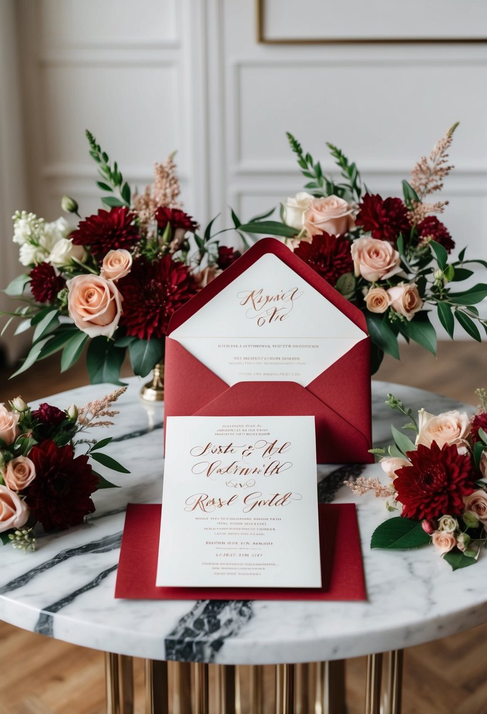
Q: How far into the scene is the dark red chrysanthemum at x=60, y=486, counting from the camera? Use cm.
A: 85.3 cm.
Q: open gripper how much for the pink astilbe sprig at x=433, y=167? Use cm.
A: 3.2 cm.
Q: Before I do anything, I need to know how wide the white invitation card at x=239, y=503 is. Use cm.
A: 12.2 cm.
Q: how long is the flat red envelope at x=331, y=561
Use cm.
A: 18.5 cm.
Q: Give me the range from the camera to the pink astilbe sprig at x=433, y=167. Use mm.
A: 1060 mm.
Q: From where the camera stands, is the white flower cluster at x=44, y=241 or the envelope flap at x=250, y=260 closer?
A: The envelope flap.
